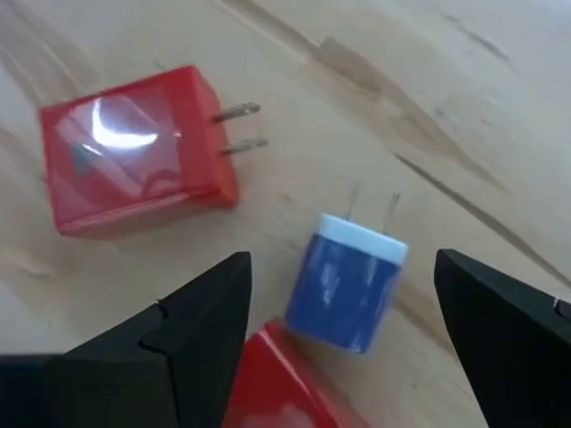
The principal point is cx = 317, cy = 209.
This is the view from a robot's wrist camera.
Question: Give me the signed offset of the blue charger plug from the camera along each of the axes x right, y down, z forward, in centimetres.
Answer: (1.1, 1.6, 12.4)

